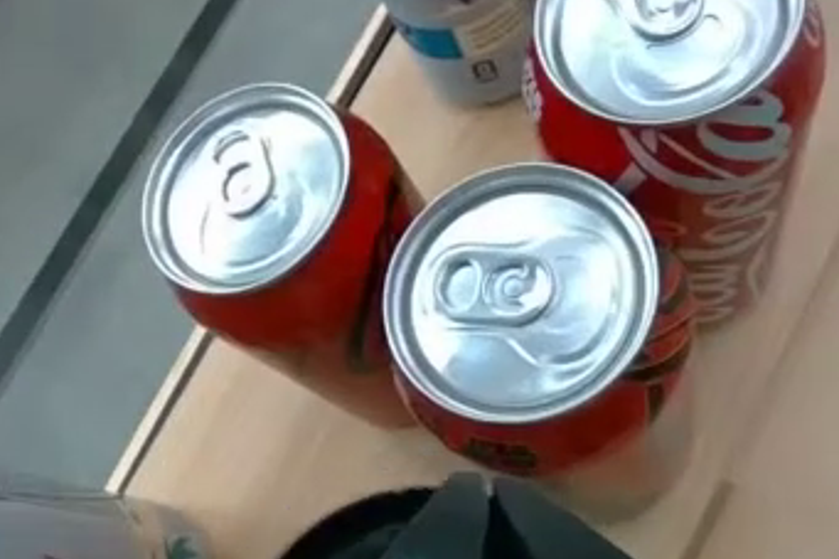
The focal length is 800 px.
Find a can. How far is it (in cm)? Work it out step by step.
Location: (279, 203)
Endpoints: (249, 347), (376, 134)
Apparent size = √((376 − 249)² + (347 − 134)²) = 248 px
Real size ≈ 5.8 cm
Distance from the camera = focal length × real size ÷ apparent size = 800 × 5.8 ÷ 248 = 18.7 cm
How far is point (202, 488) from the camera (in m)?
0.305
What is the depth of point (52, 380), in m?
1.482
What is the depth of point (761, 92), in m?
0.149
